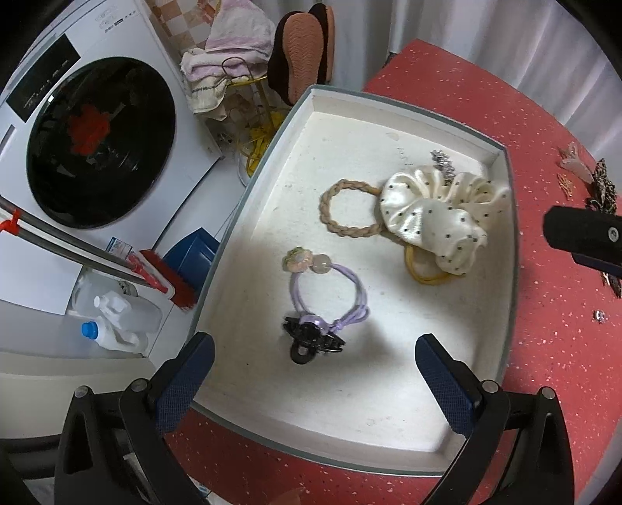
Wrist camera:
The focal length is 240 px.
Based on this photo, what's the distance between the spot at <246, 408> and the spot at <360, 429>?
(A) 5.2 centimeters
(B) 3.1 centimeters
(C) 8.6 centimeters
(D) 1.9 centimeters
C
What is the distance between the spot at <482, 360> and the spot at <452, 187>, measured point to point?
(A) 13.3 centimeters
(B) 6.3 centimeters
A
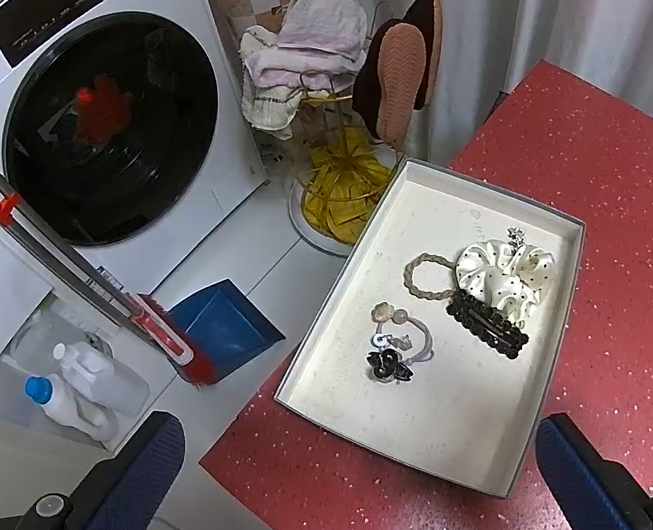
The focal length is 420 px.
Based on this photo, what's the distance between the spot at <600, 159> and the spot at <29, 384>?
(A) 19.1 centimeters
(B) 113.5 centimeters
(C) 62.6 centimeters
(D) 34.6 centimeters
B
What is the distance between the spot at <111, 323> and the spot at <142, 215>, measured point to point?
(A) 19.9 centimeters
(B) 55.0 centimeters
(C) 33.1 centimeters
C
